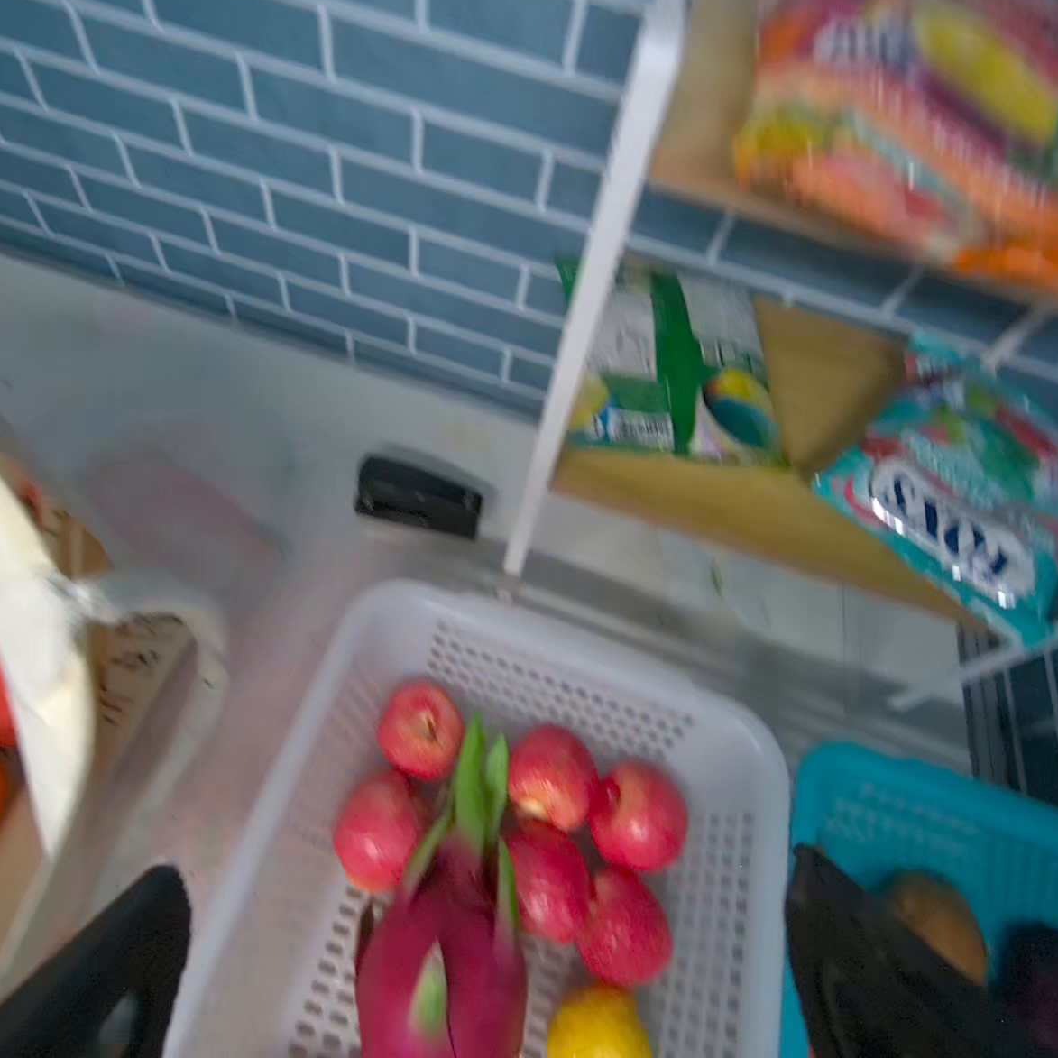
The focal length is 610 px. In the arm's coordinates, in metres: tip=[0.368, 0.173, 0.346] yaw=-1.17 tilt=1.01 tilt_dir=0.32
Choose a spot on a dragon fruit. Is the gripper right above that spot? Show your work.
Dragon fruit: at (439, 992)
Spot straight below the gripper: (413, 921)
Error right in the image: about 0.012 m
Error up in the image: about -0.026 m
Image right, in the arm's axes = (cos(yaw), sin(yaw)) = (cos(-1.17), sin(-1.17)) = (0.390, -0.921)
Image up, in the arm's axes = (-sin(yaw), cos(yaw)) = (0.921, 0.390)
Move = error right * image right + error up * image up = 0.012 * (0.390, -0.921) + (-0.026) * (0.921, 0.390) = (-0.019, -0.021) m
Goal = tip + move = (0.368, 0.173) + (-0.019, -0.021) = (0.349, 0.152) m
Length of the move = sqrt((-0.019)^2 + (-0.021)^2) = 0.028 m
Lined up (within 0.02 m)? 0.028 >= 0.02, so no
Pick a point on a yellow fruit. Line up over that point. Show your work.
Yellow fruit: at (596, 1025)
Spot straight below the gripper: (413, 921)
Error right in the image: about 0.097 m
Error up in the image: about -0.045 m
Image right, in the arm's axes = (cos(yaw), sin(yaw)) = (cos(-1.17), sin(-1.17)) = (0.390, -0.921)
Image up, in the arm's axes = (-sin(yaw), cos(yaw)) = (0.921, 0.390)
Move = error right * image right + error up * image up = 0.097 * (0.390, -0.921) + (-0.045) * (0.921, 0.390) = (-0.004, -0.107) m
Goal = tip + move = (0.368, 0.173) + (-0.004, -0.107) = (0.364, 0.066) m
Length of the move = sqrt((-0.004)^2 + (-0.107)^2) = 0.107 m
Lined up to begin with (within 0.02 m)? 0.107 >= 0.02, so no
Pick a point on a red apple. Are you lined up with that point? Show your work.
Red apple: at (421, 722)
Spot straight below the gripper: (413, 921)
Error right in the image: about 0.003 m
Error up in the image: about 0.101 m
Image right, in the arm's axes = (cos(yaw), sin(yaw)) = (cos(-1.17), sin(-1.17)) = (0.390, -0.921)
Image up, in the arm's axes = (-sin(yaw), cos(yaw)) = (0.921, 0.390)
Move = error right * image right + error up * image up = 0.003 * (0.390, -0.921) + 0.101 * (0.921, 0.390) = (0.094, 0.037) m
Goal = tip + move = (0.368, 0.173) + (0.094, 0.037) = (0.462, 0.210) m
Length of the move = sqrt(0.094^2 + 0.037^2) = 0.101 m
Lined up (within 0.02 m)? 0.101 >= 0.02, so no
